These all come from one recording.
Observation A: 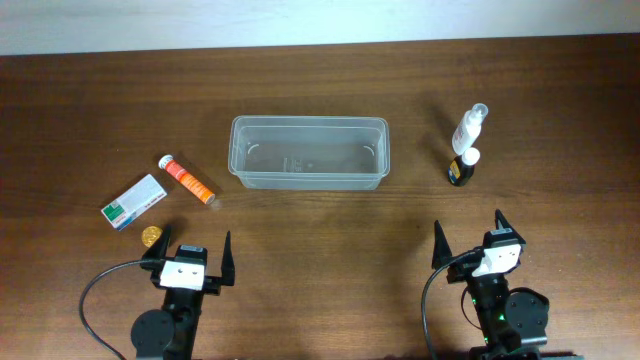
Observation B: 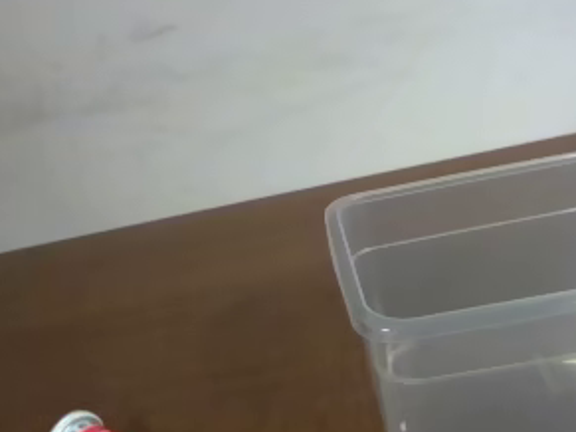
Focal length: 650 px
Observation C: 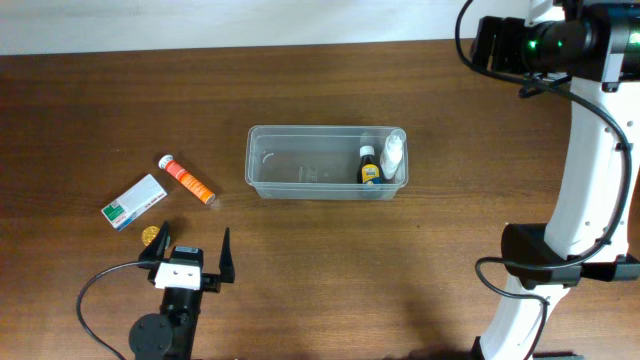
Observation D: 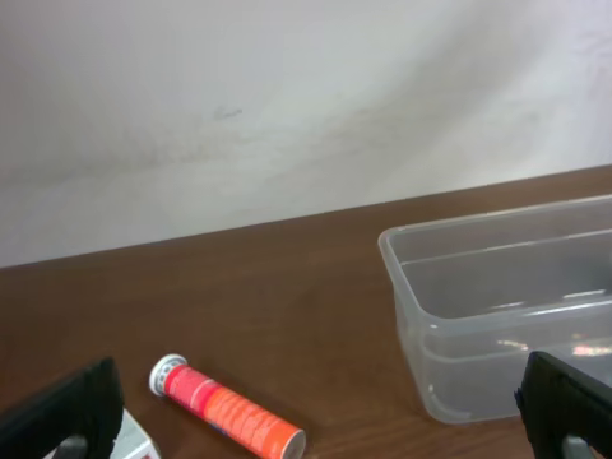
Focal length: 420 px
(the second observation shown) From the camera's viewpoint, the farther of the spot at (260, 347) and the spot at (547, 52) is the spot at (547, 52).
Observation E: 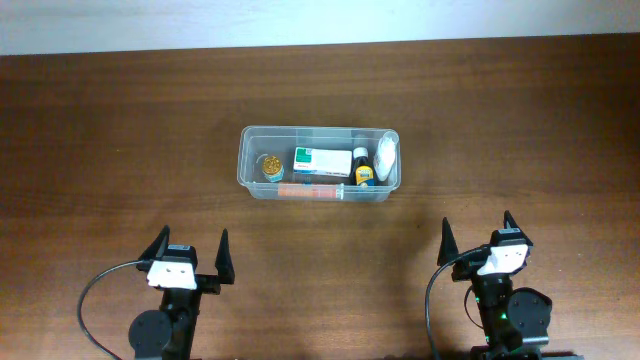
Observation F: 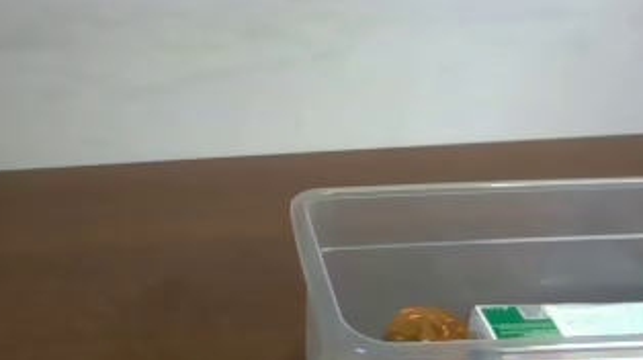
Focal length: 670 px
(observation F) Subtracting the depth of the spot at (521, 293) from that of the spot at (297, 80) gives 0.227 m.
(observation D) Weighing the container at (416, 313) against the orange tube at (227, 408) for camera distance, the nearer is the container.
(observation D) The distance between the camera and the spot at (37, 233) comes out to 0.621 m.
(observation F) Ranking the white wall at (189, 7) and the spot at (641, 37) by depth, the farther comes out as the spot at (641, 37).
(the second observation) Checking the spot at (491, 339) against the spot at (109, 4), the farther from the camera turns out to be the spot at (109, 4).
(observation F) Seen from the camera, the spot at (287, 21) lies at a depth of 0.598 m.
